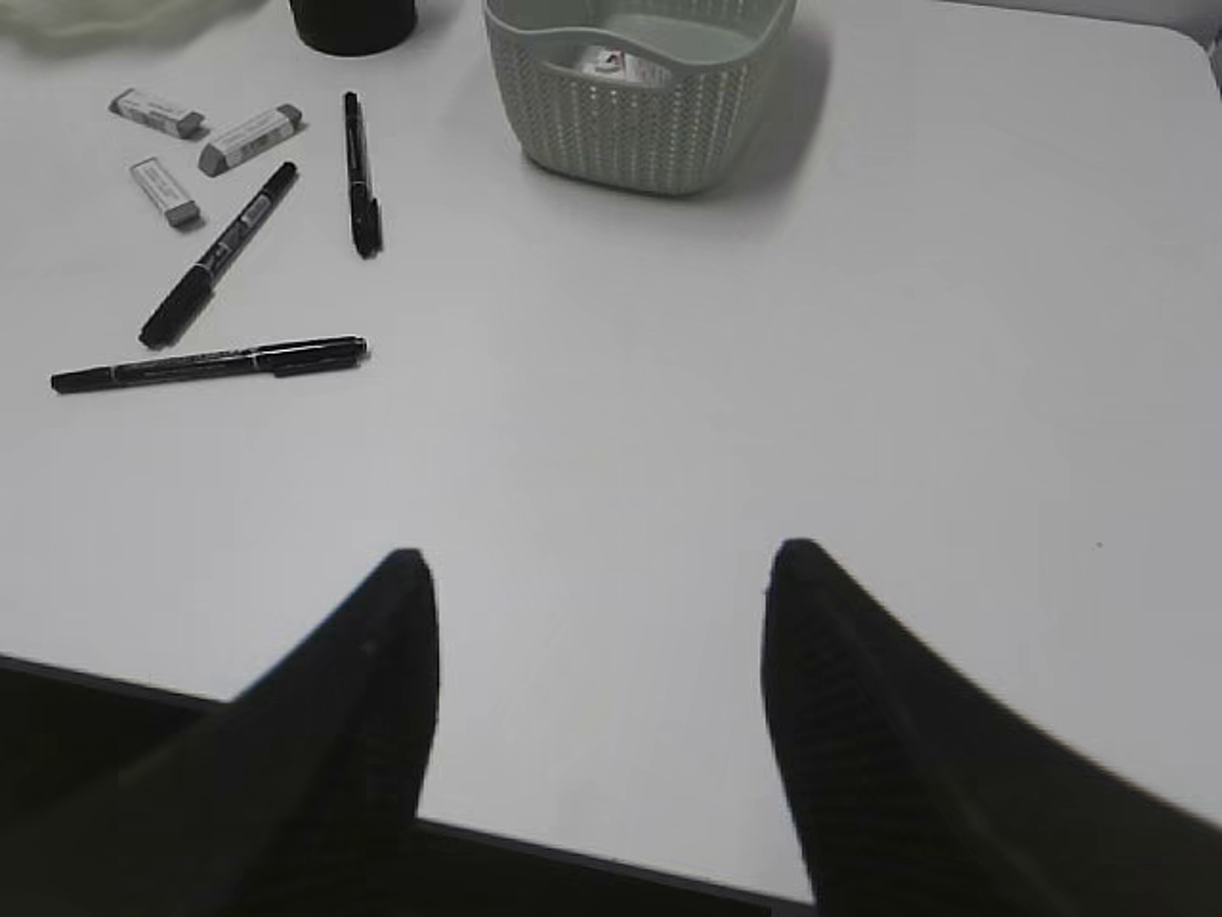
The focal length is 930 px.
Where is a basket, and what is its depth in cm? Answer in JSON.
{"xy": [659, 128], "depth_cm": 47.1}
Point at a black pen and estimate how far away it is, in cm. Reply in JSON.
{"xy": [184, 304], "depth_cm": 45.1}
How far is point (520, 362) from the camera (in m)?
0.439
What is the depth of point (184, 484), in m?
0.397
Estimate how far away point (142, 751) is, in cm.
33.3
